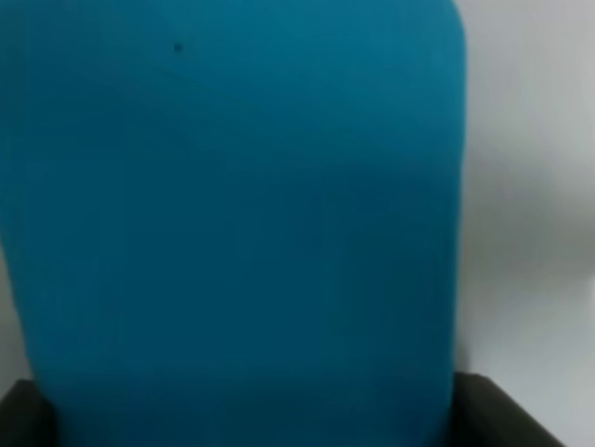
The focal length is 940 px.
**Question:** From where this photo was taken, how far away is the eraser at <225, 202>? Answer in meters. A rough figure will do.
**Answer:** 0.11 m

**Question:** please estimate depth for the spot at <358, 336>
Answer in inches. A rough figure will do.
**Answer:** 4 in

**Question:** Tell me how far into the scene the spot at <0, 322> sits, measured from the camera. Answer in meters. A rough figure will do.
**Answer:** 0.12 m

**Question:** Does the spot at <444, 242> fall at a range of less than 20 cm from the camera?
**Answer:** yep

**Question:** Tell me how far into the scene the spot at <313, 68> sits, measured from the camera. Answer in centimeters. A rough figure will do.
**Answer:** 10 cm

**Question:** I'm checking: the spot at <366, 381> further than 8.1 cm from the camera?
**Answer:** yep

